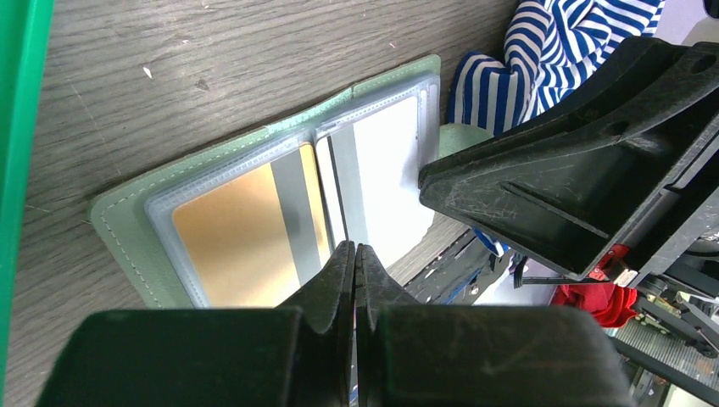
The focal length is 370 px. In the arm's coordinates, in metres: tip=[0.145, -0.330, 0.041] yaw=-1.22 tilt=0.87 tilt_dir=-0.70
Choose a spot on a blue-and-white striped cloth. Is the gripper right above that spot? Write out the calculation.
Blue-and-white striped cloth: pixel (565, 33)
Where the gripper would land: (316, 229)
Error right in the image ≈ 0.187 m
Error up in the image ≈ 0.075 m
Image right, in the arm's axes = (cos(yaw), sin(yaw)) = (cos(-1.22), sin(-1.22)) = (0.344, -0.939)
Image up, in the arm's axes = (-sin(yaw), cos(yaw)) = (0.939, 0.344)
Move = error right × image right + error up × image up = 0.187 × (0.344, -0.939) + 0.075 × (0.939, 0.344) = (0.135, -0.150) m
Goal = tip + move = (0.145, -0.330) + (0.135, -0.150) = (0.280, -0.480) m
Length of the move = √(0.135² + (-0.150)²) = 0.202 m
Lined up (within 0.02 m)? 0.202 ≥ 0.02, so no
